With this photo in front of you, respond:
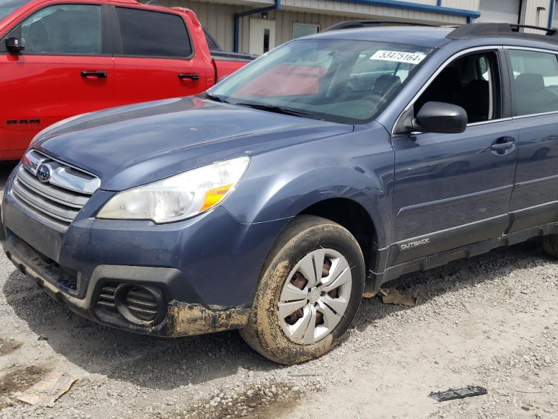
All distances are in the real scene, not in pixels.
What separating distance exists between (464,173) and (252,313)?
1682 mm

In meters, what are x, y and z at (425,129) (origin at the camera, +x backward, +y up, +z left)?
(-3.80, 0.45, -0.83)

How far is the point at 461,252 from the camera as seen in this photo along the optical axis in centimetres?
437

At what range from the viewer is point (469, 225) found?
429 centimetres

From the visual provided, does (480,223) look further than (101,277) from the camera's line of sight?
Yes

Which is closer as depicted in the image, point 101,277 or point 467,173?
point 101,277

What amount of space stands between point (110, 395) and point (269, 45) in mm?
14648

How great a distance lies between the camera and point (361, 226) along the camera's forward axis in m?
3.76

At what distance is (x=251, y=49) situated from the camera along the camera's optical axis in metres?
16.5

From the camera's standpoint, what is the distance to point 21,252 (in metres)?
3.62

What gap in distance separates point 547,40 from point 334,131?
251 centimetres

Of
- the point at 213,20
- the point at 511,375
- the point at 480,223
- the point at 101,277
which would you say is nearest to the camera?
the point at 101,277

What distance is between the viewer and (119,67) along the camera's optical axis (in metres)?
7.15

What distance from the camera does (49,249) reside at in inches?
130

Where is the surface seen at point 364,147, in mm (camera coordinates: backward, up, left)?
(-3632, 331, -460)

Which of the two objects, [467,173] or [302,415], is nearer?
[302,415]

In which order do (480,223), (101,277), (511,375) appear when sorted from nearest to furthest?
(101,277) → (511,375) → (480,223)

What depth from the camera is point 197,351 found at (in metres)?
3.66

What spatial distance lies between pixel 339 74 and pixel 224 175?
1473 mm

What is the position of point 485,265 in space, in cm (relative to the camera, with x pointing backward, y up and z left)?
(-539, -45, -166)

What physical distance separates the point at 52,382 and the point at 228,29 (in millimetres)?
13974

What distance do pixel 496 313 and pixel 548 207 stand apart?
102cm

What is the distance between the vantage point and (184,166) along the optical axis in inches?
124
